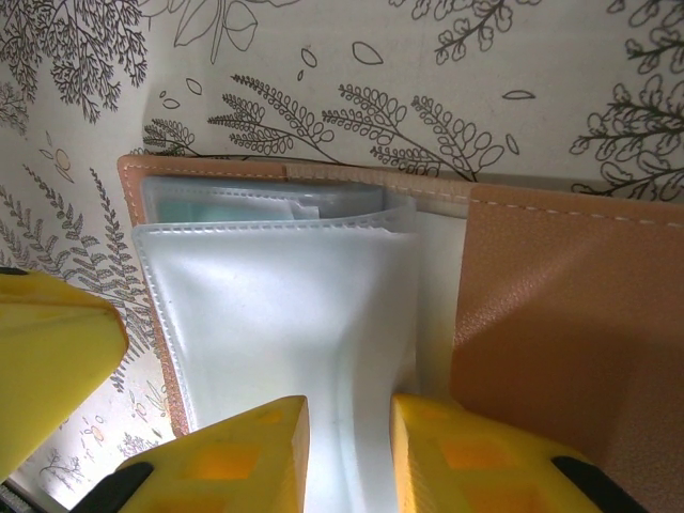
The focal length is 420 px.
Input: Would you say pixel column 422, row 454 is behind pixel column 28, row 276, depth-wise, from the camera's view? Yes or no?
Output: No
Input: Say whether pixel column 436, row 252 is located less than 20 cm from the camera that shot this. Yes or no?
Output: Yes
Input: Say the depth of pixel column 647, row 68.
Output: Approximately 6.0 cm
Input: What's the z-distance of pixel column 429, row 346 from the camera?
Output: Approximately 8.6 cm
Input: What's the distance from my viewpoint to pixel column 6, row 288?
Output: Approximately 11.0 cm
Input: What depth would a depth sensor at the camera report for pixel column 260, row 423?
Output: Approximately 7.7 cm
